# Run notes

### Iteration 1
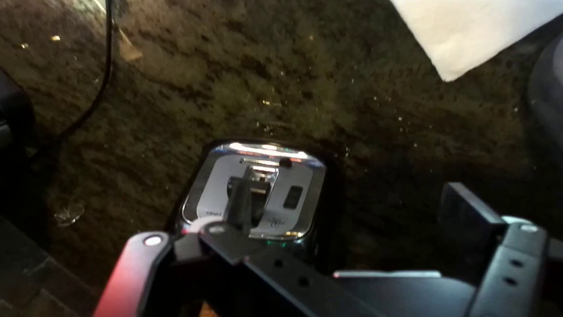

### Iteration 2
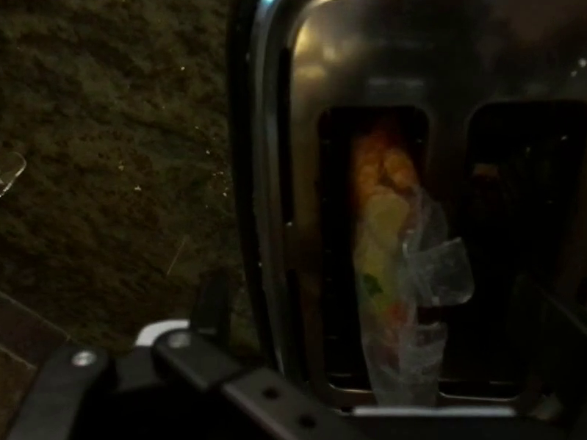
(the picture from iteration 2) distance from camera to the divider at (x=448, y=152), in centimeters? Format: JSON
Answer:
{"estimate_cm": 18.4}
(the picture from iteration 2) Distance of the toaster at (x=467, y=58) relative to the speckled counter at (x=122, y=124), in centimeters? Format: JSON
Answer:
{"estimate_cm": 28.6}
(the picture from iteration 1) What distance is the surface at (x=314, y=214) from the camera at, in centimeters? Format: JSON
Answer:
{"estimate_cm": 31.9}
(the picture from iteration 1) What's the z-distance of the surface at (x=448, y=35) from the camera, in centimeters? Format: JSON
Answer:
{"estimate_cm": 34.9}
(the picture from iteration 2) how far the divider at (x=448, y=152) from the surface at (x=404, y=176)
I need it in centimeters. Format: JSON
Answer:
{"estimate_cm": 1.6}
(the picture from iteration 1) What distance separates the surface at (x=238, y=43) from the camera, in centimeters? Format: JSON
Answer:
{"estimate_cm": 38.7}
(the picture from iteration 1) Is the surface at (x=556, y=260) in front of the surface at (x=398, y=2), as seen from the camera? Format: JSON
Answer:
{"estimate": true}
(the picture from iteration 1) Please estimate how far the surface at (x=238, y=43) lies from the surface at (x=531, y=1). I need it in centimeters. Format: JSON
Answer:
{"estimate_cm": 28.2}
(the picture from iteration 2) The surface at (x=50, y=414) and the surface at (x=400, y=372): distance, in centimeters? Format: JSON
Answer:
{"estimate_cm": 12.0}
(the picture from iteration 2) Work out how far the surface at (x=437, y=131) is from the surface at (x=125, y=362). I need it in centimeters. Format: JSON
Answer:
{"estimate_cm": 12.2}
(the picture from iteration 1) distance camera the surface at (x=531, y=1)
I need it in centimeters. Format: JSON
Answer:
{"estimate_cm": 32.4}
